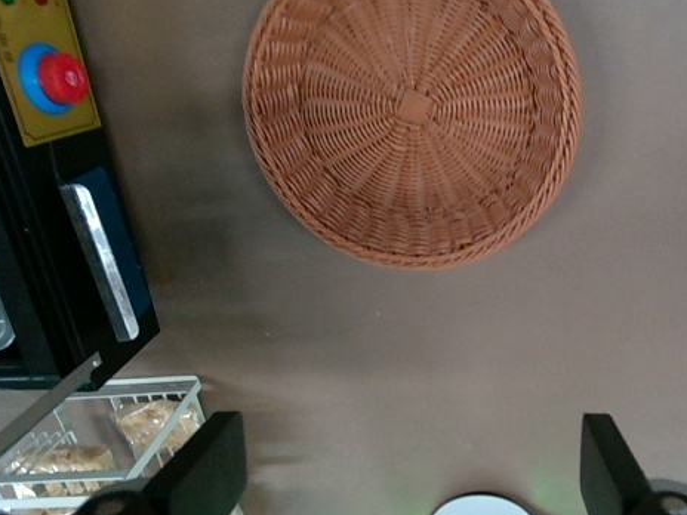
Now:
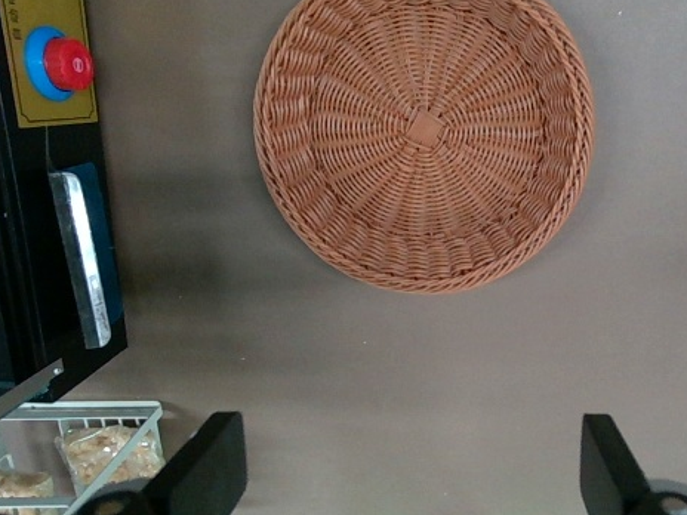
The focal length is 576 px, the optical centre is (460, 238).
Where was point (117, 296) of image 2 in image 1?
[143, 288]
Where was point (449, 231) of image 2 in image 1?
[448, 205]
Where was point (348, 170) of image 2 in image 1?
[343, 154]
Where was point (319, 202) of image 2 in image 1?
[318, 187]
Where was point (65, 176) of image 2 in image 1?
[74, 188]
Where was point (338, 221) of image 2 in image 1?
[338, 204]
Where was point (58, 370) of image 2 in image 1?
[96, 362]
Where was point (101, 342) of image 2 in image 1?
[131, 335]
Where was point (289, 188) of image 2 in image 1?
[287, 178]
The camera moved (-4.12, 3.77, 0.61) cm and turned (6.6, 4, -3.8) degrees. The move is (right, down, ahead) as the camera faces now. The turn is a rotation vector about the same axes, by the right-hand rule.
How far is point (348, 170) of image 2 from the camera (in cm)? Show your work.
Match in image 1: (343, 154)
Lens distortion: small
Corrected for the turn = (343, 154) rotated by (-6.6, -4, 3.8) degrees = (306, 211)
Parallax in x = 306 - 348 = -42 px
Pixels from centre = 306 - 460 = -154 px
Depth = (focal length · move right - pixels from centre · move ahead) / parallax = (576 · (-4.12) - (-154) · 0.61) / (-42) = (-2373.12 - (-93.94)) / (-42) = -2279.18 / (-42) = 54.3 cm
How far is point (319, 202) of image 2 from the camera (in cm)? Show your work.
Match in image 1: (318, 187)
Lens distortion: small
Corrected for the turn = (318, 187) rotated by (-6.6, -4, 3.8) degrees = (277, 242)
Parallax in x = 277 - 319 = -42 px
Pixels from centre = 277 - 460 = -183 px
Depth = (focal length · move right - pixels from centre · move ahead) / parallax = (576 · (-4.12) - (-183) · 0.61) / (-42) = (-2373.12 - (-111.63)) / (-42) = -2261.49 / (-42) = 53.8 cm
